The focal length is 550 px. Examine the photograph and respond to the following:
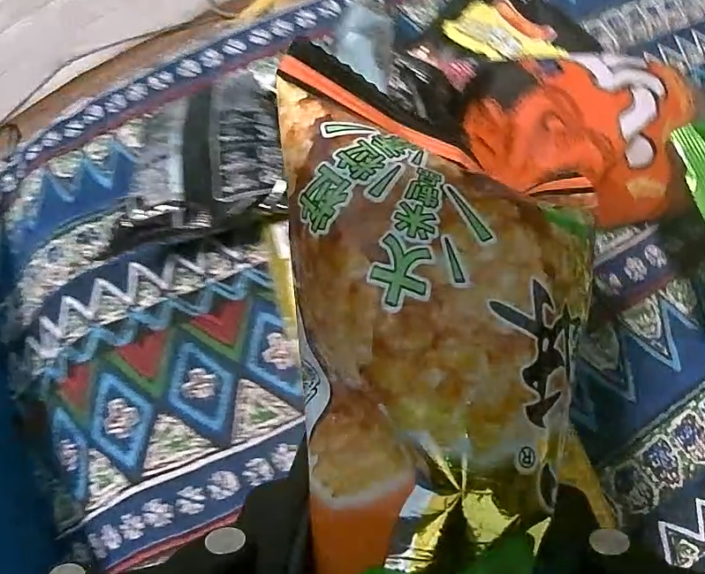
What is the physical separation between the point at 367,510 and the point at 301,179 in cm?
5.5

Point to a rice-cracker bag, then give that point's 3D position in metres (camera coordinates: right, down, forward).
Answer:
[443, 319], at (0.014, 0.005, 0.080)

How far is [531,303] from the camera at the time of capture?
0.083 metres

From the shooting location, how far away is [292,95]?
0.321ft

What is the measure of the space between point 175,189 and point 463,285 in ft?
0.473

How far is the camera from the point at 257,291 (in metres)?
0.233

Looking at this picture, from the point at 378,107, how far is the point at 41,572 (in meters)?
0.219

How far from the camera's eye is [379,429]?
79mm

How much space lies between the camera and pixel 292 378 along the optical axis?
0.710ft

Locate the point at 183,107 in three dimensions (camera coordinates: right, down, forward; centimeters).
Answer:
(-7.7, -8.0, 22.6)

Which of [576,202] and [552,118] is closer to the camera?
[576,202]

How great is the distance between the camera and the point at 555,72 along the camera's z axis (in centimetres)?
17.1

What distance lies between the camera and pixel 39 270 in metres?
0.234

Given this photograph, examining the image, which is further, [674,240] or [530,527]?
[674,240]

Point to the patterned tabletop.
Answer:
[168, 375]

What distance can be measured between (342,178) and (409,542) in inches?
2.28

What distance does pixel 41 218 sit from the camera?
244 millimetres

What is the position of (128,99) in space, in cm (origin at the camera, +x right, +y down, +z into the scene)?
(-12.5, -10.2, 26.7)

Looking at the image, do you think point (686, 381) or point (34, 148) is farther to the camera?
point (34, 148)
